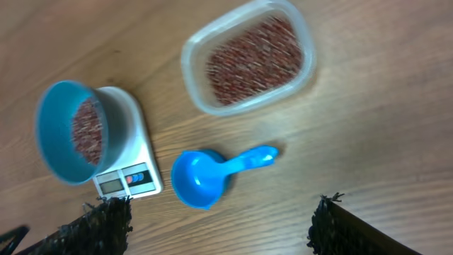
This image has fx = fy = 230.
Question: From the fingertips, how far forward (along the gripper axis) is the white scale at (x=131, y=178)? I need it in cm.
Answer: 28.0 cm

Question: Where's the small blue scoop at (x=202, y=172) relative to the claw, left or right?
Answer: Left

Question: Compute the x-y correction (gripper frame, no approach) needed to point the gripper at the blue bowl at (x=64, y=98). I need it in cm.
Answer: Left by 28.6 cm and down by 5.0 cm

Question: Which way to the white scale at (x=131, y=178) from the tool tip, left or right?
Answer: Left

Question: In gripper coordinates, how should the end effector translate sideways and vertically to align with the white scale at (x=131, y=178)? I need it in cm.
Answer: Left by 17.8 cm and down by 19.7 cm

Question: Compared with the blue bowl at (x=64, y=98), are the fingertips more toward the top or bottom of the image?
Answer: Bottom

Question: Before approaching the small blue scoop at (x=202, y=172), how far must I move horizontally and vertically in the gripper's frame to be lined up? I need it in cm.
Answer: Left by 3.8 cm and down by 15.2 cm

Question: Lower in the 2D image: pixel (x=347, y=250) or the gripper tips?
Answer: Pixel (x=347, y=250)

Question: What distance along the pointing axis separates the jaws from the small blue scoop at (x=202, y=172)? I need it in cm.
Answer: 23.7 cm

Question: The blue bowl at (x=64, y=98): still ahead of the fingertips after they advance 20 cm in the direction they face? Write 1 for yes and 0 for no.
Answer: 1

